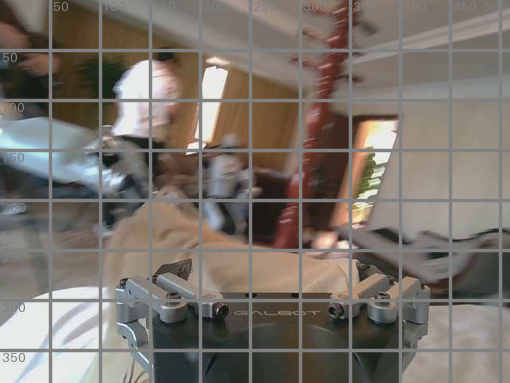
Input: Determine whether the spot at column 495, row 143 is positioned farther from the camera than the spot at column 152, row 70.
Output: Yes.
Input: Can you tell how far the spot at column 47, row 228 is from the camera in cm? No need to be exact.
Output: 253 cm.
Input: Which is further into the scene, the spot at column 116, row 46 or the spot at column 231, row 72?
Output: The spot at column 231, row 72.
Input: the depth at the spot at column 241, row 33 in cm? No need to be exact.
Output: 404 cm.
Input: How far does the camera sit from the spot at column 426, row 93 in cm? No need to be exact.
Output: 415 cm.
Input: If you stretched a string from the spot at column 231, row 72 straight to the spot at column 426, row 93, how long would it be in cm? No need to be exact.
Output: 292 cm.
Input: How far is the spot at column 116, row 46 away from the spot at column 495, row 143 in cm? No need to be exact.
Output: 482 cm.
